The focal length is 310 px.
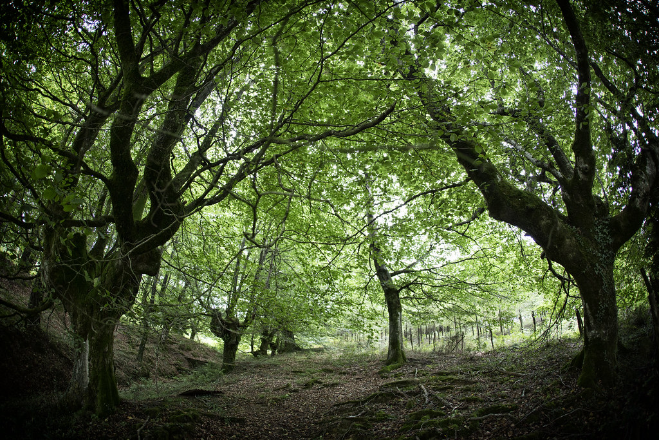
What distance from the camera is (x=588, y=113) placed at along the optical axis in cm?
465

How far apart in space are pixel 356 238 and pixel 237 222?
22.3 feet

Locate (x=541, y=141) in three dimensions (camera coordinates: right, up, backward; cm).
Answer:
(412, 152, -602)

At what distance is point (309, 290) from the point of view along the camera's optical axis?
267 inches

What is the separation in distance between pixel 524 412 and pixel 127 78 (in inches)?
319

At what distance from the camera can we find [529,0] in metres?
3.93

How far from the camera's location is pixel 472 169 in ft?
20.4

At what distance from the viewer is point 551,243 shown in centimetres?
558

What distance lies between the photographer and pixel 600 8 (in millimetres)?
5012

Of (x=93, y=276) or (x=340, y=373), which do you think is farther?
(x=340, y=373)

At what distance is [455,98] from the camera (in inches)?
240

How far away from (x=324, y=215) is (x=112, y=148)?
21.0 feet

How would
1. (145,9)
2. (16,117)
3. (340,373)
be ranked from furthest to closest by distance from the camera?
(340,373)
(145,9)
(16,117)

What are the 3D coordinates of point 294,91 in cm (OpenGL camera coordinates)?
(-65, 239, -579)

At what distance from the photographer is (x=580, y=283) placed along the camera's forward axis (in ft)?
17.9

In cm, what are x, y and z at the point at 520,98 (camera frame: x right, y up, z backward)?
(445, 281, -720)

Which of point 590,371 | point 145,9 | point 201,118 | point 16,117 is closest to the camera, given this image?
point 16,117

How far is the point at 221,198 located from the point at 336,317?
3874 mm

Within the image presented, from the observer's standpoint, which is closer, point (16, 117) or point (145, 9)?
point (16, 117)

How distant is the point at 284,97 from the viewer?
21.0 ft

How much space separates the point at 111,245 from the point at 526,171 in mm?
11290

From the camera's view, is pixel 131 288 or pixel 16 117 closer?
pixel 16 117

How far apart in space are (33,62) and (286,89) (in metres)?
4.49
